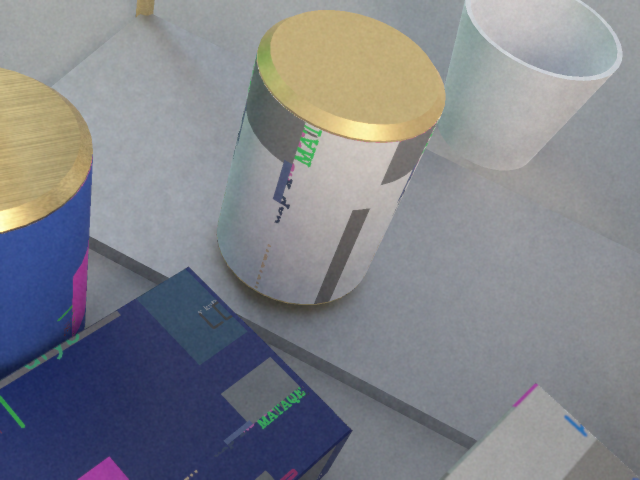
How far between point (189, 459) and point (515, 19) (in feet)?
1.076

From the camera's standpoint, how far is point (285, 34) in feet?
0.994

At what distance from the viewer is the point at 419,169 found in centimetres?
44.1

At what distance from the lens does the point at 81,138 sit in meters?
0.257

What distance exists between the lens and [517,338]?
38.1cm

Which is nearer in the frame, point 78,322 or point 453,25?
point 78,322

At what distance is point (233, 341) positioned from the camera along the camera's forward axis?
1.003 feet

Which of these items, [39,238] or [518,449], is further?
[39,238]

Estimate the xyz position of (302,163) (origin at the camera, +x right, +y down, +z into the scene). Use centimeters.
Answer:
(-0.6, -2.8, 29.5)

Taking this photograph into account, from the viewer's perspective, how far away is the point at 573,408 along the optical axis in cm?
36.3

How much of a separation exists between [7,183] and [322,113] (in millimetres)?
106

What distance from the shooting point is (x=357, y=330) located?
14.22 inches

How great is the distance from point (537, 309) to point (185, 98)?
0.213 metres

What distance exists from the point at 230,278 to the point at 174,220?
0.133ft

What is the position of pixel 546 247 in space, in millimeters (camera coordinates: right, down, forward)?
(120, 4, 426)

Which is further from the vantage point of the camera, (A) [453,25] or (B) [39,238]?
(A) [453,25]

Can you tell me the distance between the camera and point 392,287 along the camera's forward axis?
0.382 meters
